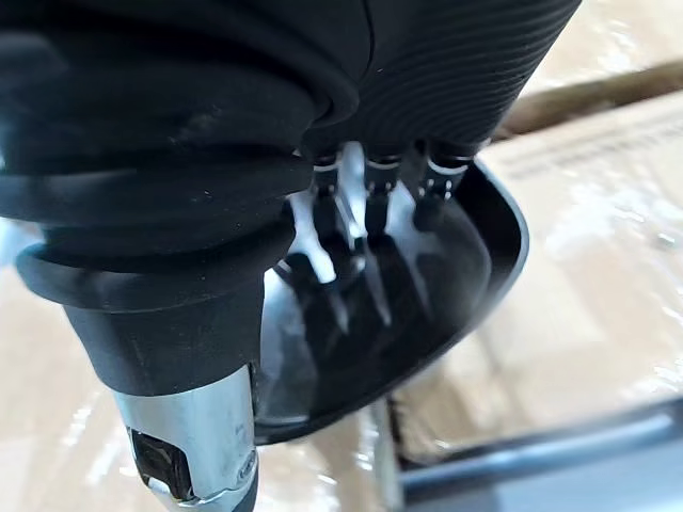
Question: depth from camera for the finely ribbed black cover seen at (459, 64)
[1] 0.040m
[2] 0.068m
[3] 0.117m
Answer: [2]

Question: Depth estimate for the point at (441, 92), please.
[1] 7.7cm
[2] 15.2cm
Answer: [1]

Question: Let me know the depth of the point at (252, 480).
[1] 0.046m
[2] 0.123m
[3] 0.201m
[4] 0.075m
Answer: [4]

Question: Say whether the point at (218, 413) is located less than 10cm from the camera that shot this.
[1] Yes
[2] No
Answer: [1]

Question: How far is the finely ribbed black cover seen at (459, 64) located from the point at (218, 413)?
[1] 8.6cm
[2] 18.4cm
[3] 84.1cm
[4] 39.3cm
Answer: [1]

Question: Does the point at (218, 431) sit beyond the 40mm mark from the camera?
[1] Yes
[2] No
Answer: [1]

